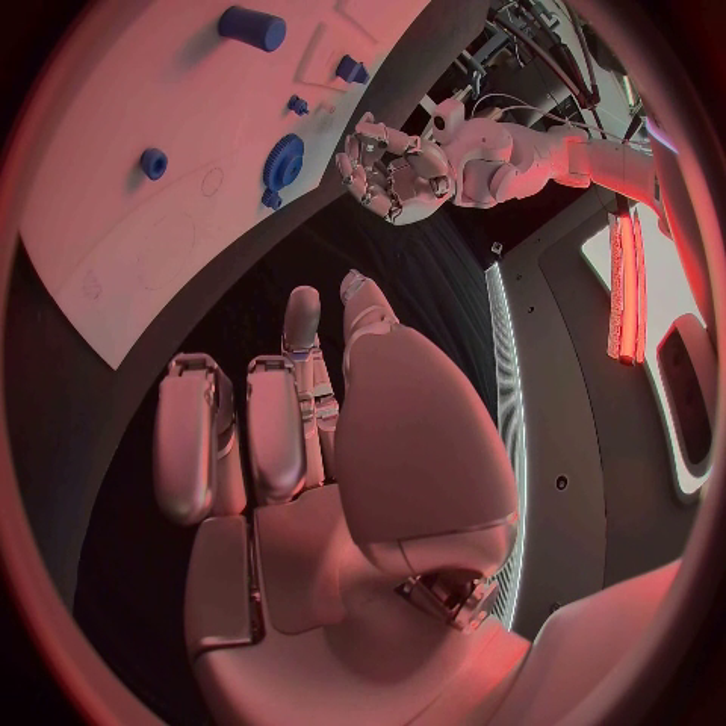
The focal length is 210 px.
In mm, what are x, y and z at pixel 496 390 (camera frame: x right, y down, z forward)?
(1468, 238, 1843)

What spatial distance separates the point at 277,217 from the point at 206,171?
21.3cm

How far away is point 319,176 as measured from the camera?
1.018 ft

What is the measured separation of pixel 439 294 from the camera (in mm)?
1399

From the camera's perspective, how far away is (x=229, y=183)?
143 mm

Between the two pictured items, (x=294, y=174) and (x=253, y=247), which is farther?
(x=253, y=247)

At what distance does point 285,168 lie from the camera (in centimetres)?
18.3

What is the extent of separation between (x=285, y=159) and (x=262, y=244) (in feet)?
0.56

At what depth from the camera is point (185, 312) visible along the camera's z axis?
212mm

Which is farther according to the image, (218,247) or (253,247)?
(253,247)

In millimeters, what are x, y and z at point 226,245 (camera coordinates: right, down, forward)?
(-162, -115, 204)

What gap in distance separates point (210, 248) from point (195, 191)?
0.252ft

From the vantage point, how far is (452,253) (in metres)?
1.90

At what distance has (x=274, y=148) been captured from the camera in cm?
16.1

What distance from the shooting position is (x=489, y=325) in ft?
7.08

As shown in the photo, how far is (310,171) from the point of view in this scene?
0.27 m

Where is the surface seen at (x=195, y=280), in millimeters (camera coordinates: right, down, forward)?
(-211, -86, 208)

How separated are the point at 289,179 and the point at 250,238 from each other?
119 mm

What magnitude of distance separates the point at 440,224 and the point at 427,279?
3.368 ft

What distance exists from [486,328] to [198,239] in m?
2.49
